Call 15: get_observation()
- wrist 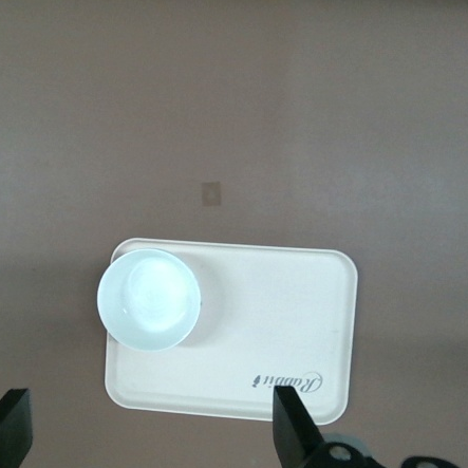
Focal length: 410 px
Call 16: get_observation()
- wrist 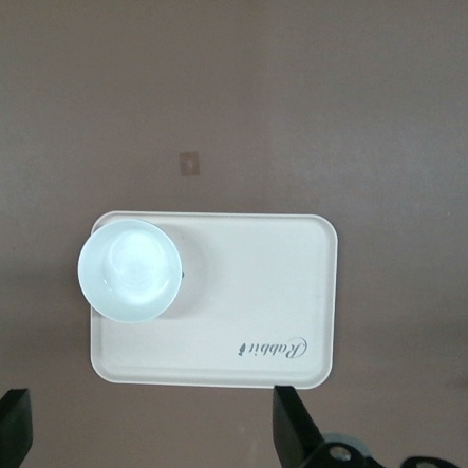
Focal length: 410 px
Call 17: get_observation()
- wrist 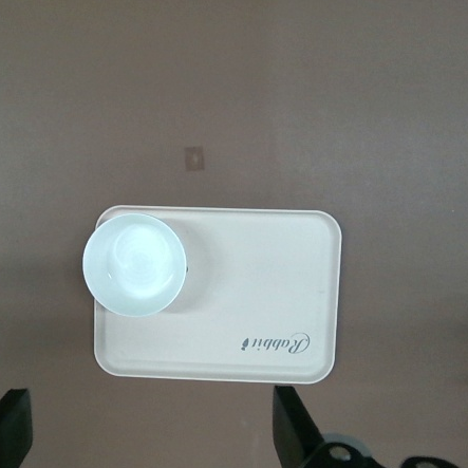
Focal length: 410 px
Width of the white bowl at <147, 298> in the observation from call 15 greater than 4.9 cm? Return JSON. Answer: {"answer": true}
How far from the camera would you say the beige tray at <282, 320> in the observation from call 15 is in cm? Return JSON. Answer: {"answer_cm": 51.3}
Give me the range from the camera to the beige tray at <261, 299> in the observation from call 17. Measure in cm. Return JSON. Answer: {"answer_cm": 51.9}
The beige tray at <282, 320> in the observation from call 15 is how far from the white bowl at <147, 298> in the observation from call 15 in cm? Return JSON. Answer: {"answer_cm": 17.2}
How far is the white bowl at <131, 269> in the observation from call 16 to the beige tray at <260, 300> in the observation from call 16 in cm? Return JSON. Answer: {"answer_cm": 16.6}
